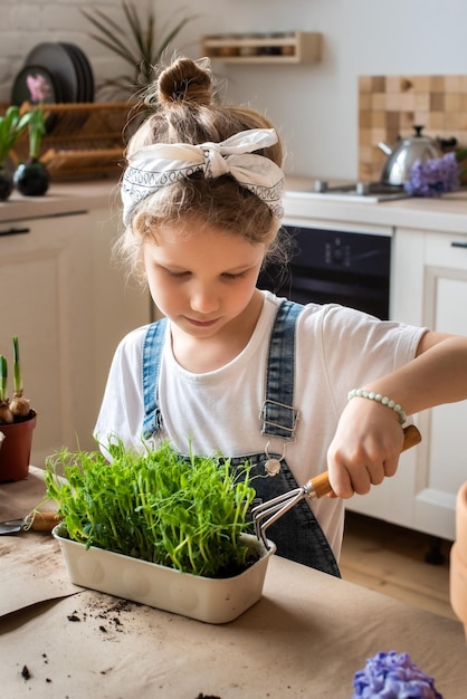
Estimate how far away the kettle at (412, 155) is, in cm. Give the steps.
Edge pixels: (380, 181), (439, 151)
Real span ≈ 21.0 cm
Apparent span = √((439 − 380)² + (181 − 151)²) = 66 px
Focal length ≈ 990 px
Distance = focal length × real span ÷ apparent span = 990 × 21.0 ÷ 66 = 315.0 cm
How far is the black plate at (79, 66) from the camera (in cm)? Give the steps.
Edge pixels: (72, 43), (90, 102)
Real span ≈ 21.9 cm
Apparent span = √((90 − 72)² + (102 − 43)²) = 62 px
Distance = focal length × real span ÷ apparent span = 990 × 21.9 ÷ 62 = 349.7 cm
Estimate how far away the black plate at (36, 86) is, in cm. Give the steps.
Edge pixels: (11, 94), (61, 94)
Real span ≈ 17.8 cm
Apparent span = 61 − 11 = 50 px
Distance = focal length × real span ÷ apparent span = 990 × 17.8 ÷ 50 = 352.4 cm
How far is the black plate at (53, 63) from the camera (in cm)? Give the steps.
Edge pixels: (29, 52), (78, 98)
Real span ≈ 24.2 cm
Apparent span = √((78 − 29)² + (98 − 52)²) = 67 px
Distance = focal length × real span ÷ apparent span = 990 × 24.2 ÷ 67 = 357.6 cm
